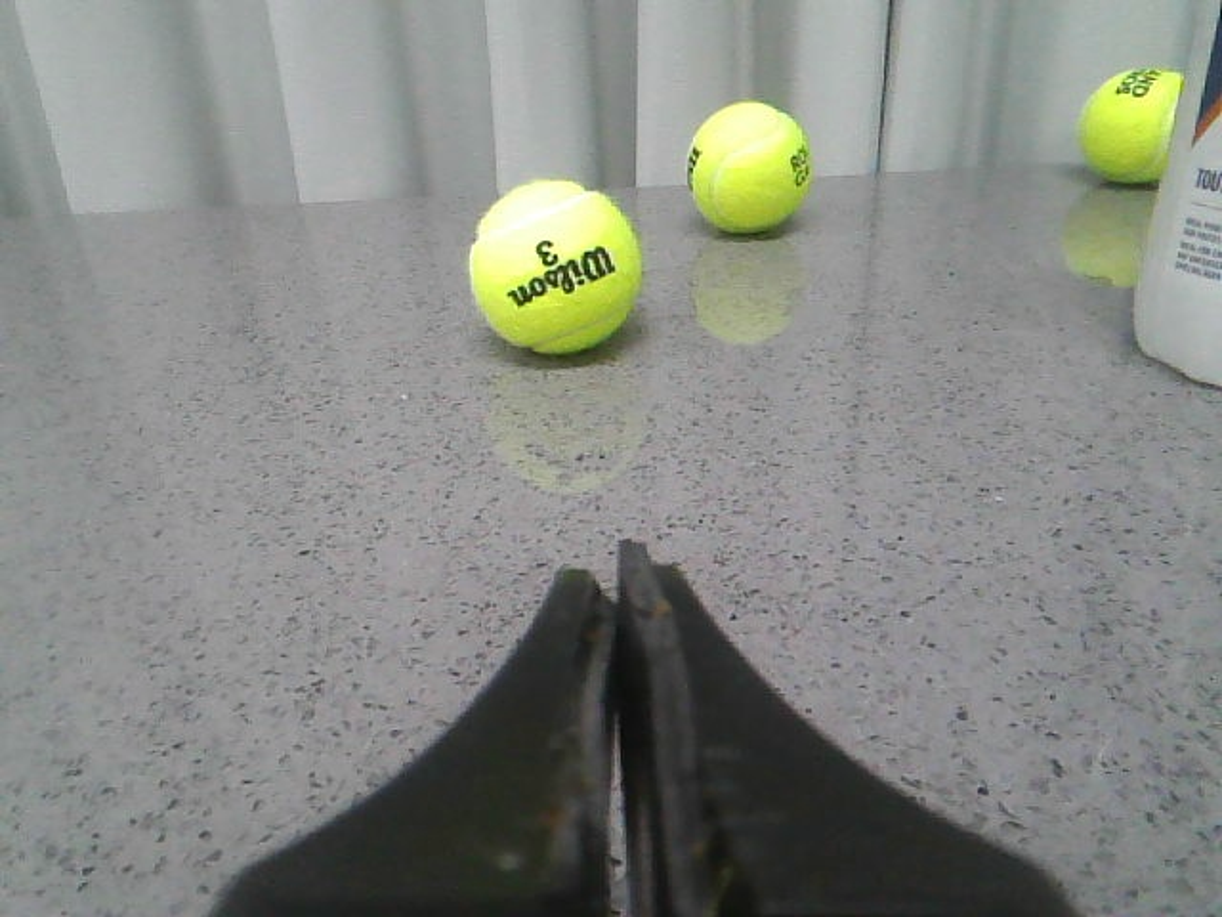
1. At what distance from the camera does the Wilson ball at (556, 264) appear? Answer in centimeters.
33.9 cm.
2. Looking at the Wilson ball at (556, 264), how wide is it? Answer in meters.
0.065 m.
